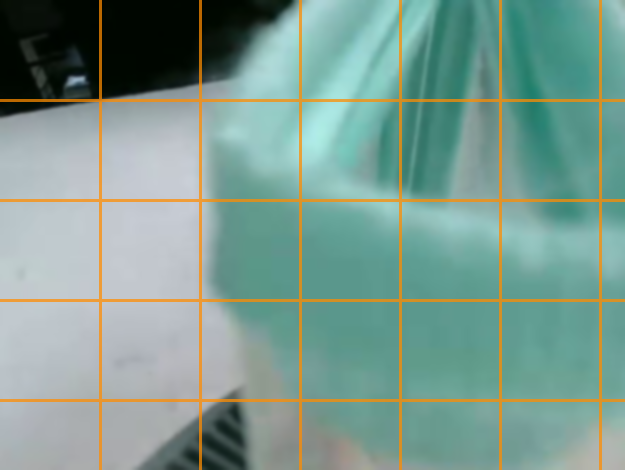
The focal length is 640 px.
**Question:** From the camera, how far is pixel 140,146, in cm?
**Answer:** Roughly 42.3 centimetres from the viewpoint.

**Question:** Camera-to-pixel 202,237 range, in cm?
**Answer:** Estimated at 35.7 centimetres.

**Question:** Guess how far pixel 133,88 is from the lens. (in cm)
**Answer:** That's 66.0 centimetres.

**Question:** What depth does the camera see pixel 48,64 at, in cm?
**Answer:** That's 173.1 centimetres.

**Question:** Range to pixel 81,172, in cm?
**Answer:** About 40.7 centimetres.

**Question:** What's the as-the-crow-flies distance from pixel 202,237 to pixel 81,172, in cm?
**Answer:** Somewhere around 10.4 centimetres.

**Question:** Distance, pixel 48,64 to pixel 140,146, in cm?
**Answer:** Looks like 147.9 centimetres.

